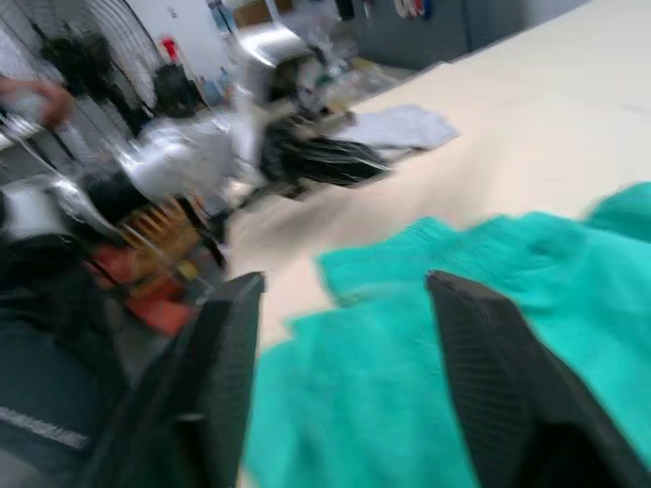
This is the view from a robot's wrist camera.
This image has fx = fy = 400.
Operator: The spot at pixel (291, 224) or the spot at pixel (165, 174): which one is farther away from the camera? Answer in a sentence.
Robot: From the camera's viewpoint, the farther of the spot at pixel (291, 224) and the spot at pixel (165, 174) is the spot at pixel (291, 224).
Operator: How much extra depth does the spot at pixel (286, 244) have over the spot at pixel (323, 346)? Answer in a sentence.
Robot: The distance from the camera to the spot at pixel (286, 244) exceeds that to the spot at pixel (323, 346) by 15.1 cm.
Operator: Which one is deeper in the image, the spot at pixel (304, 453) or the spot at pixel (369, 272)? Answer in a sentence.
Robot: In this photo, of the spot at pixel (369, 272) and the spot at pixel (304, 453), the more distant one is the spot at pixel (369, 272).
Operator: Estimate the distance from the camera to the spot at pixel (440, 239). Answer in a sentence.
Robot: Looking through the camera, the spot at pixel (440, 239) is about 27.5 cm away.
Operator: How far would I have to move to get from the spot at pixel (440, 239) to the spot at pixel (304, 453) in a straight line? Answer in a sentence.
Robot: Measured point to point, the spot at pixel (440, 239) and the spot at pixel (304, 453) are 16.5 cm apart.
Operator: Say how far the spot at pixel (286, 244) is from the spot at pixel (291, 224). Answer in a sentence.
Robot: The straight-line distance between the spot at pixel (286, 244) and the spot at pixel (291, 224) is 3.6 cm.
